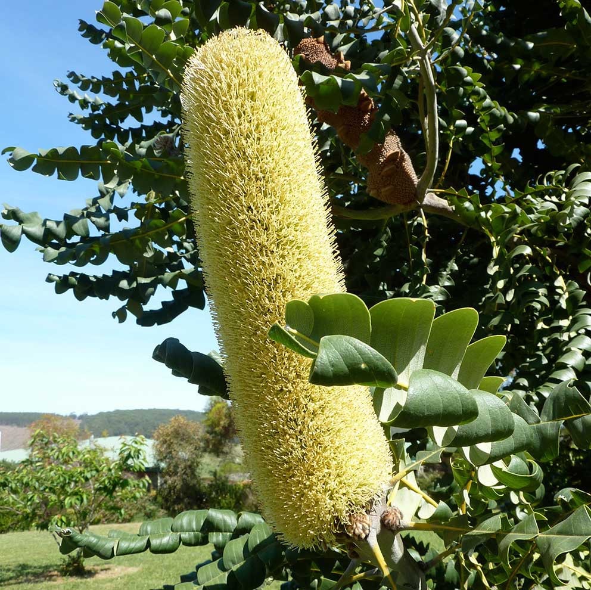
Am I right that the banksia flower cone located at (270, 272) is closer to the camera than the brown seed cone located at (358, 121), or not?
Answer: Yes
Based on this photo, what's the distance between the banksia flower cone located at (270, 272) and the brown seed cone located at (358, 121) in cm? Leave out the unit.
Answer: 23.2
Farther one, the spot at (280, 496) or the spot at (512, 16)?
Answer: spot at (512, 16)
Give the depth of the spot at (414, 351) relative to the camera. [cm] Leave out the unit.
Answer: 47.7
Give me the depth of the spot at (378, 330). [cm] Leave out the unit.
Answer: 47.5
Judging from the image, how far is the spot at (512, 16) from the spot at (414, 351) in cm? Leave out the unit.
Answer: 71.0
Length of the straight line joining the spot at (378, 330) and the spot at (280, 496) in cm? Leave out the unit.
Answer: 12.3
